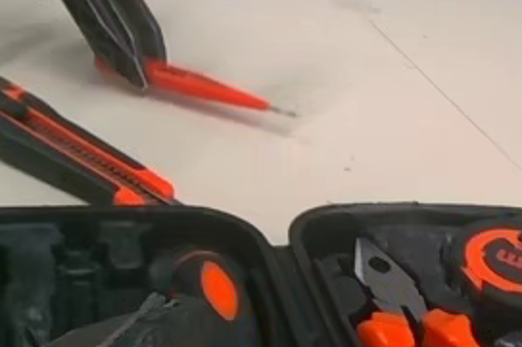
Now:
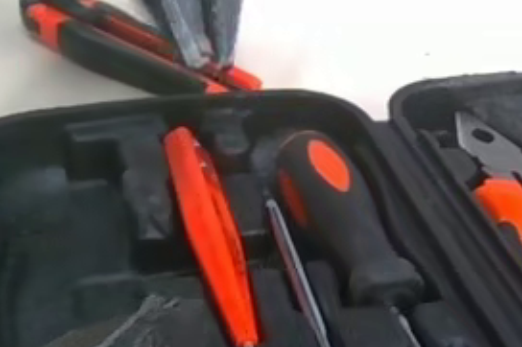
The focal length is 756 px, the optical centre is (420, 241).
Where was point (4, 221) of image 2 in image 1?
out of view
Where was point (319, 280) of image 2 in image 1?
out of view
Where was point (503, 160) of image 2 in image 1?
[395, 292]
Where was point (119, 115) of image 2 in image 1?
[15, 222]
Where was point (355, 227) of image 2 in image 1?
out of view
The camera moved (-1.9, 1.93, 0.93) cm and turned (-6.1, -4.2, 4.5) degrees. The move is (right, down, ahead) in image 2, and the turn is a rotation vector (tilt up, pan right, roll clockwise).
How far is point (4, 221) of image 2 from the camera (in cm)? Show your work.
Match in image 1: out of view, so can't triangulate
Depth ≈ 23.3 cm
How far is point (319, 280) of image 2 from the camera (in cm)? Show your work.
Match in image 1: out of view, so can't triangulate
Depth ≈ 22.2 cm
